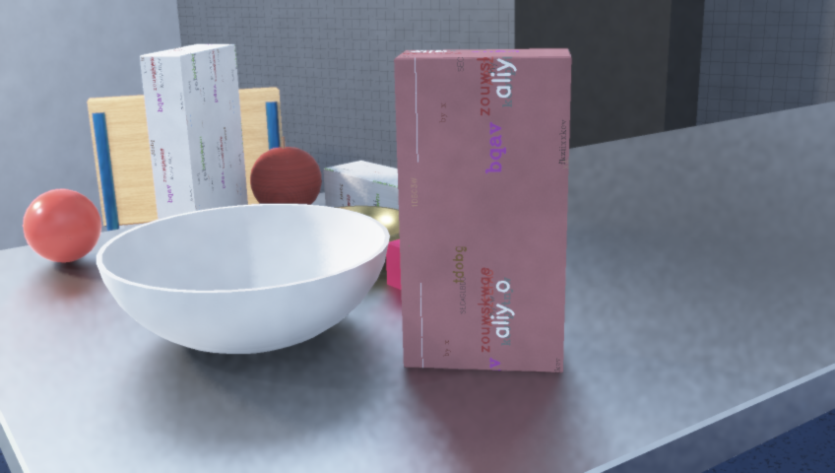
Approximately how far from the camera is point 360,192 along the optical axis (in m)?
0.793

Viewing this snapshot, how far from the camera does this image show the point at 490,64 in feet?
1.491

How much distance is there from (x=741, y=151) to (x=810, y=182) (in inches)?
6.01

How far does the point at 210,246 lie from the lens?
24.58 inches

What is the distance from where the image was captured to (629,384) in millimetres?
485

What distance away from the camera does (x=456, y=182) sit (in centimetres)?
47.5

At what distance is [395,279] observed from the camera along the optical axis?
633 mm

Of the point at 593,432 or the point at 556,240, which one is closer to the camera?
the point at 593,432

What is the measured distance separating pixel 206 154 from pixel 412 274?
31.3 centimetres

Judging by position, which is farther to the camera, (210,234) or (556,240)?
(210,234)

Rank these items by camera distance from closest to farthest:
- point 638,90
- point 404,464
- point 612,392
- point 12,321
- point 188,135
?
point 404,464 < point 612,392 < point 12,321 < point 188,135 < point 638,90

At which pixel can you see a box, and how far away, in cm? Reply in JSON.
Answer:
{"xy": [482, 207], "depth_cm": 47.7}

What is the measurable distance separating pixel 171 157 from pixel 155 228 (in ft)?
0.442

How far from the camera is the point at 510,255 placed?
1.585 feet

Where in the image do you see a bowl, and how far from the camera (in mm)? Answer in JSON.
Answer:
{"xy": [240, 263], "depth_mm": 627}

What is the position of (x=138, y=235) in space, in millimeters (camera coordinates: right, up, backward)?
(-182, 1, -587)

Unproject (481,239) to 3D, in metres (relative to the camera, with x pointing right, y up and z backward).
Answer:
(0.034, -0.002, -0.483)

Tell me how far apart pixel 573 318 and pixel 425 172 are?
0.162 metres

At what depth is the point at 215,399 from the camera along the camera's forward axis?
1.574 ft
